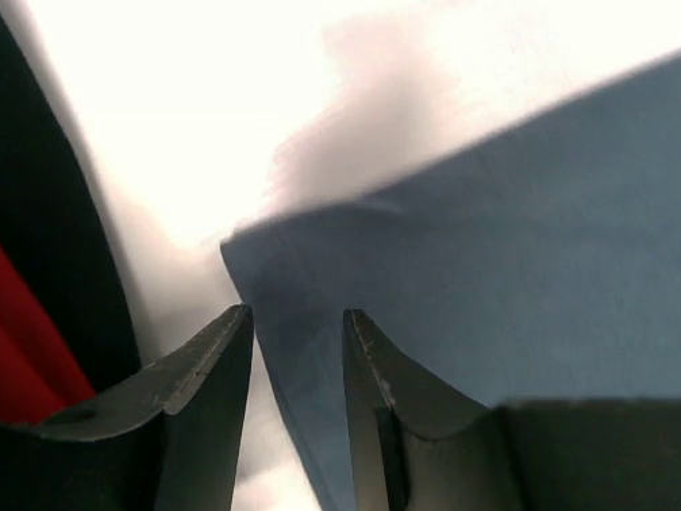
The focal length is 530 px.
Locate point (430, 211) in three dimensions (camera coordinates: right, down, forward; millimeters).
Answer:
(25, -12, 151)

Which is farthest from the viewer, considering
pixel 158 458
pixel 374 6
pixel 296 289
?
pixel 296 289

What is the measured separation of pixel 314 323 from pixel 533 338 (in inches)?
2.63

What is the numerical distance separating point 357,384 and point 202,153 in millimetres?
78

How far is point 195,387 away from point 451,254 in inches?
3.55

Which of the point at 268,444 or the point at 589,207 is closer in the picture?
the point at 589,207

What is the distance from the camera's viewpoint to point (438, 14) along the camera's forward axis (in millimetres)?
136

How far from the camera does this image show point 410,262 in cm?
15.7

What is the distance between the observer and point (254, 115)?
145 millimetres

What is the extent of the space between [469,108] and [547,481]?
0.121m

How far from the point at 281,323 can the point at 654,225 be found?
11.1cm

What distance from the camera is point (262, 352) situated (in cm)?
16.9

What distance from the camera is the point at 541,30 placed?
0.136 m

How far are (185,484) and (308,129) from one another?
0.097 metres

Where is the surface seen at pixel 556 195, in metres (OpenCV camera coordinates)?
(0.059, -0.016, 0.147)

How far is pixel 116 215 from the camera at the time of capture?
0.155 meters

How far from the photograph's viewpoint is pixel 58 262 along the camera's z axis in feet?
0.470

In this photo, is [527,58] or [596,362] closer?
[527,58]

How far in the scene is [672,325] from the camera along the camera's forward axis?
159 millimetres

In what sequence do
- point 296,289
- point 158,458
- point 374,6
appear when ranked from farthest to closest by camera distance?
point 296,289
point 374,6
point 158,458

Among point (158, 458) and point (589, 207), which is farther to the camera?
point (589, 207)

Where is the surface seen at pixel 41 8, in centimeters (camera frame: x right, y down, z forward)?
(-8.1, -6.7, 13.8)

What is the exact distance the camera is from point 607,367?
0.164m
